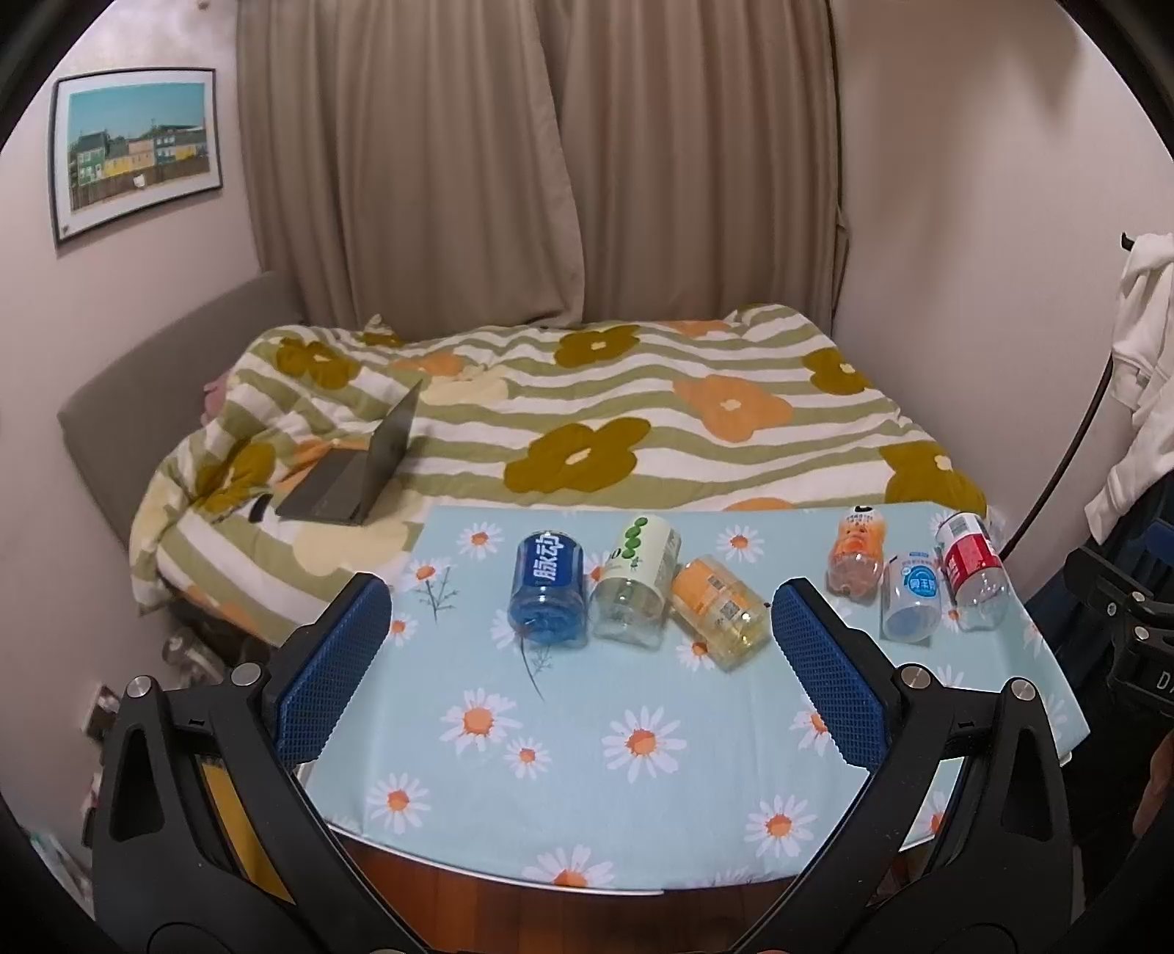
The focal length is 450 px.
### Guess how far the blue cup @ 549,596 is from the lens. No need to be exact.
Approx. 0.36 m

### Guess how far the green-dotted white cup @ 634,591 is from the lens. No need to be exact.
Approx. 0.36 m

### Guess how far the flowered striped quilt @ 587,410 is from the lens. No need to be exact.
Approx. 1.06 m

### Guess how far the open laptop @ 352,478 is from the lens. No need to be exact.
Approx. 0.91 m

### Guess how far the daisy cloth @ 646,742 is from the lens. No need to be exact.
Approx. 0.30 m

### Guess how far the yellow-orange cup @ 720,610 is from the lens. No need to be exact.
Approx. 0.34 m

